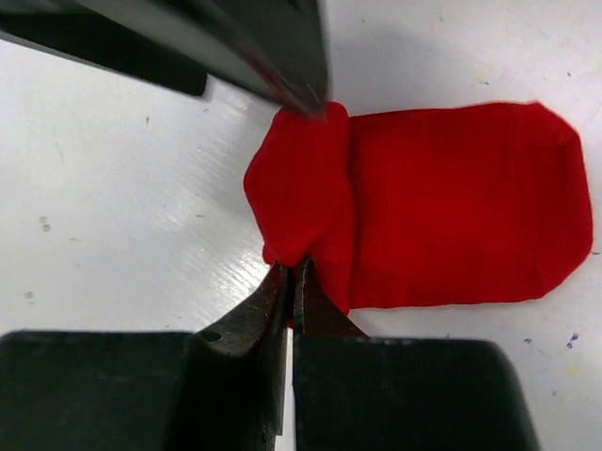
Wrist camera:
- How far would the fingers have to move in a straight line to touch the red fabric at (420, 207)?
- The red fabric at (420, 207) lies roughly 2 in from the fingertips.
